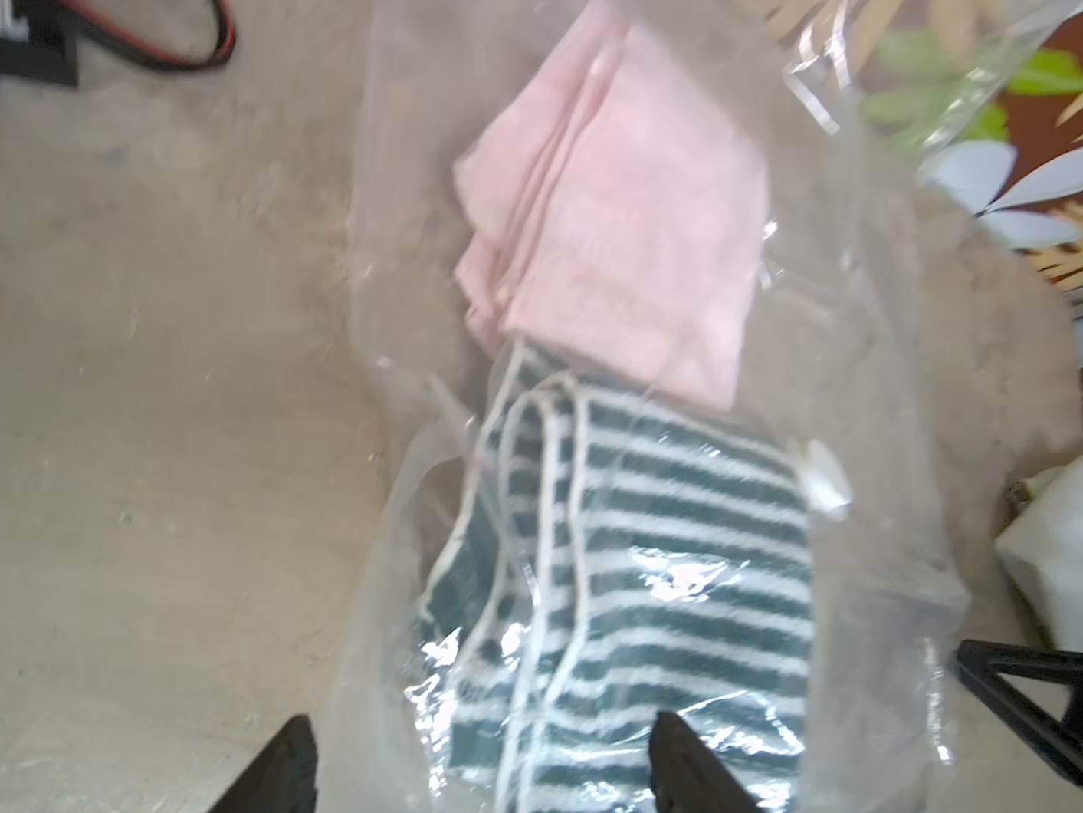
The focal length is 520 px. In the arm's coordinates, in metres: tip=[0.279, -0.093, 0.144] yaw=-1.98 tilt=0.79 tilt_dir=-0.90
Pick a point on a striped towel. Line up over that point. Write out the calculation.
Striped towel: at (652, 574)
Going straight down, the gripper lands at: (352, 647)
Gap right in the picture ~ 0.114 m
Gap up in the picture ~ 0.028 m
Picture right, in the arm's axes = (cos(yaw), sin(yaw)) = (cos(-1.98), sin(-1.98)) = (-0.398, -0.917)
Picture up, in the arm's axes = (-sin(yaw), cos(yaw)) = (0.917, -0.398)
Move = gap right * picture right + gap up * picture up = 0.114 * (-0.398, -0.917) + 0.028 * (0.917, -0.398) = (-0.020, -0.116) m
New position = tip + move = (0.279, -0.093) + (-0.020, -0.116) = (0.259, -0.209) m
Distance to move = sqrt((-0.020)**2 + (-0.116)**2) = 0.118 m
Lined up before the move (within 0.02 m)? 0.118 >= 0.02, so no
